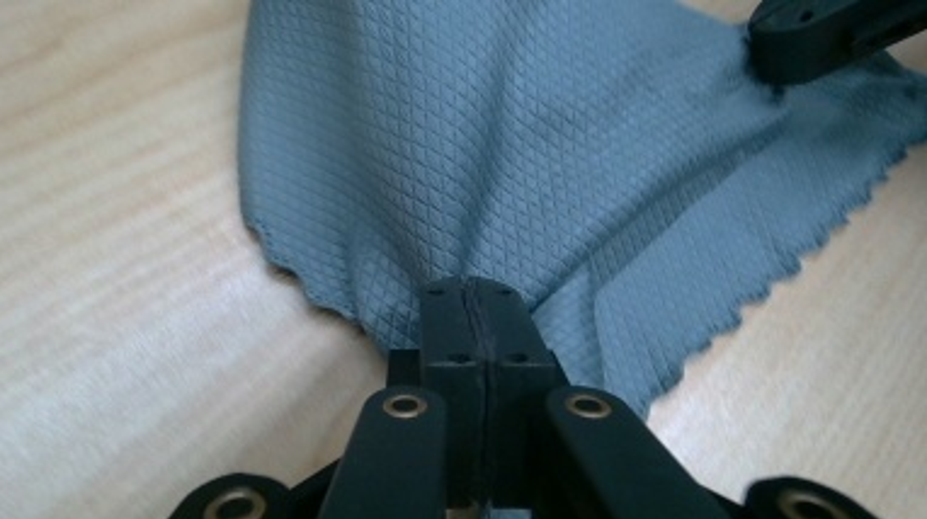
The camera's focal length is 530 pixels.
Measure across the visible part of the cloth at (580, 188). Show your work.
Real span ≈ 15.6 cm
Endpoints: (241, 102), (810, 247)
Apparent span = √((810 - 241)² + (247 - 102)²) = 587 px
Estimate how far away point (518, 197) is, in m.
0.11
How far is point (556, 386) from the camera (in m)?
0.08
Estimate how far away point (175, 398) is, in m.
0.11
